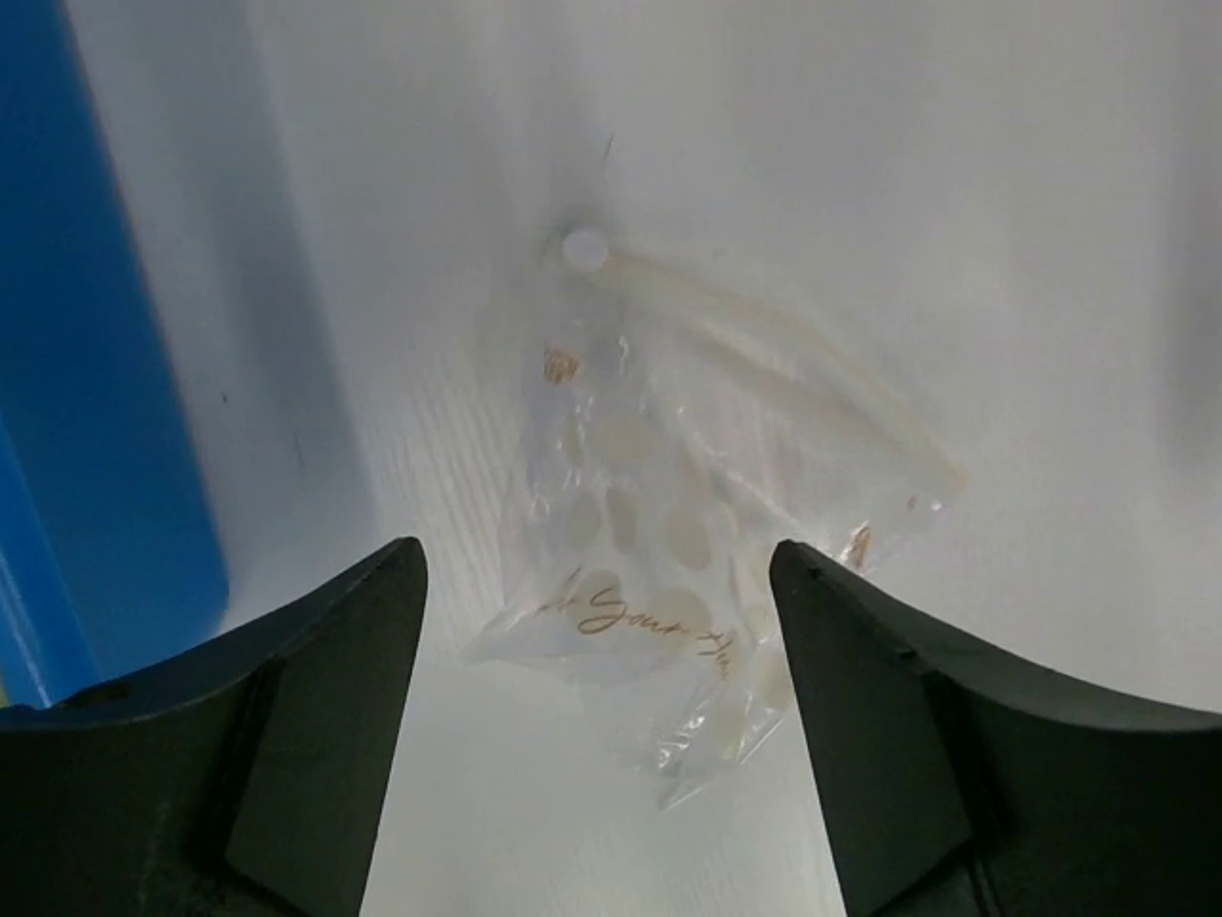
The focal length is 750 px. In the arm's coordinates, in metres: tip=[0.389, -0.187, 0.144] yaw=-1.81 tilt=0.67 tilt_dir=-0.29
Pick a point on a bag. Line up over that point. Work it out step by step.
Bag: pixel (701, 430)
Where the gripper would land: (593, 449)
Gap right in the picture: about 0.041 m
Gap up in the picture: about 0.007 m
Picture right, in the arm's axes = (cos(yaw), sin(yaw)) = (cos(-1.81), sin(-1.81)) = (-0.237, -0.972)
Picture up, in the arm's axes = (-sin(yaw), cos(yaw)) = (0.972, -0.237)
Move = gap right * picture right + gap up * picture up = 0.041 * (-0.237, -0.972) + 0.007 * (0.972, -0.237) = (-0.003, -0.042) m
Goal = tip + move = (0.389, -0.187) + (-0.003, -0.042) = (0.386, -0.229) m
Distance to move = sqrt((-0.003)^2 + (-0.042)^2) = 0.042 m
Lined up before the move (within 0.02 m)? 0.042 >= 0.02, so no
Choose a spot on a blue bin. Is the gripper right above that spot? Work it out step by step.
Blue bin: pixel (111, 572)
Where the gripper would land: (593, 449)
Gap right in the picture: about -0.129 m
Gap up in the picture: about -0.019 m
Picture right, in the arm's axes = (cos(yaw), sin(yaw)) = (cos(-1.81), sin(-1.81)) = (-0.237, -0.972)
Picture up, in the arm's axes = (-sin(yaw), cos(yaw)) = (0.972, -0.237)
Move = gap right * picture right + gap up * picture up = -0.129 * (-0.237, -0.972) + (-0.019) * (0.972, -0.237) = (0.012, 0.130) m
Goal = tip + move = (0.389, -0.187) + (0.012, 0.130) = (0.401, -0.057) m
Distance to move = sqrt(0.012^2 + 0.130^2) = 0.131 m
Lined up (within 0.02 m)? 0.131 >= 0.02, so no
